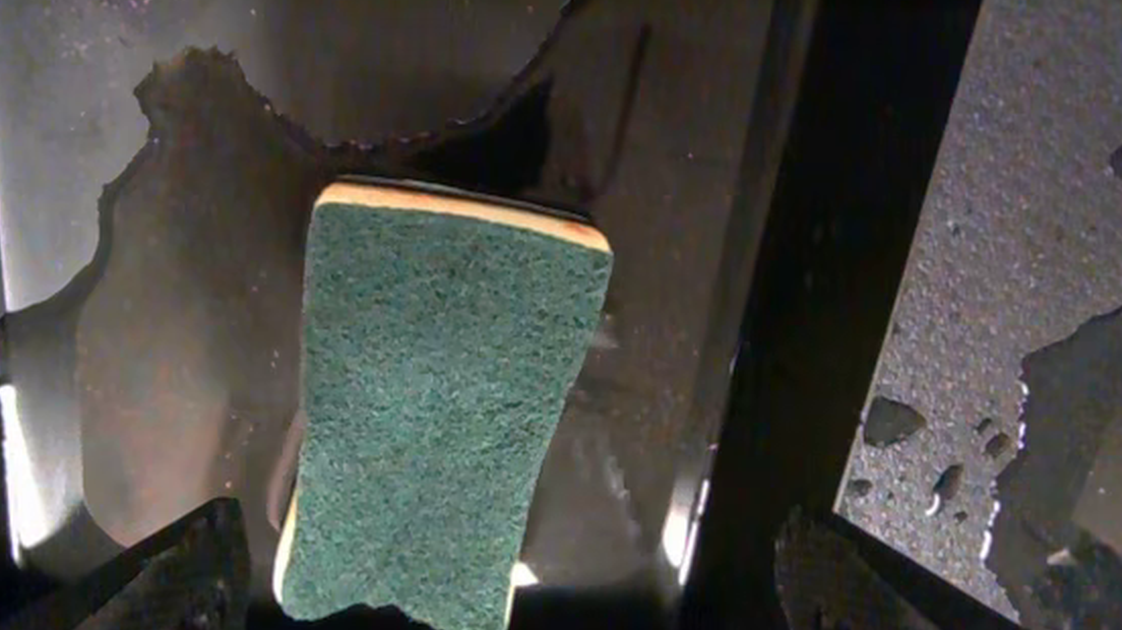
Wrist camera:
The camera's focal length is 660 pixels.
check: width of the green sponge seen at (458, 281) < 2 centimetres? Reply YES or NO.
NO
